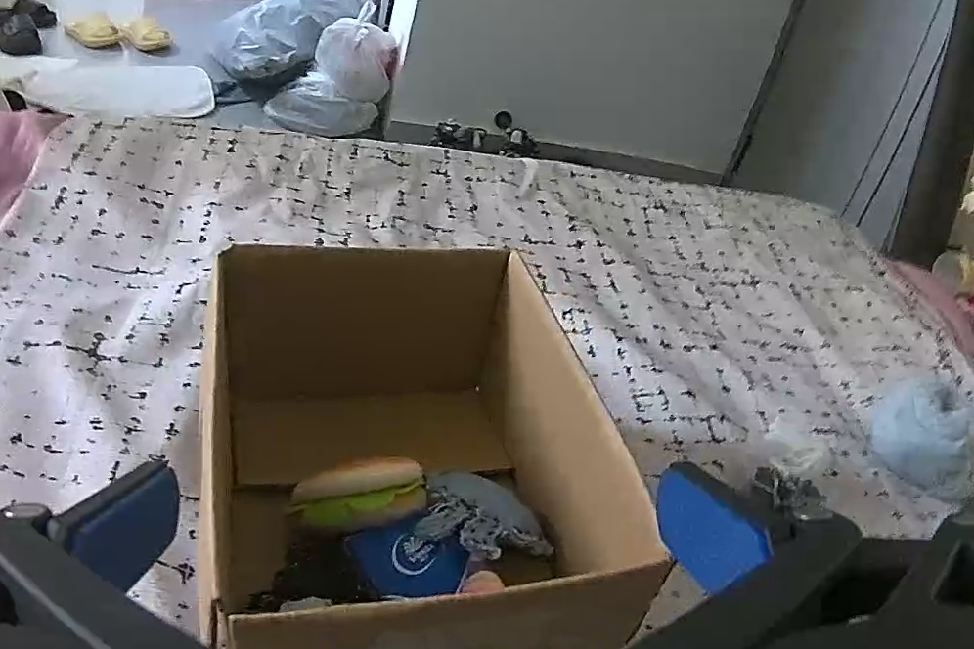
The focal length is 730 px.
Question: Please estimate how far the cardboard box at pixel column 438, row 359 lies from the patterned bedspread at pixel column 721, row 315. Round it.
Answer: About 12 inches

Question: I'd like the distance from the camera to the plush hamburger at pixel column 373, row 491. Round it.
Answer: About 13 inches

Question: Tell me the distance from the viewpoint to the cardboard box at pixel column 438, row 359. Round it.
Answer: About 16 inches

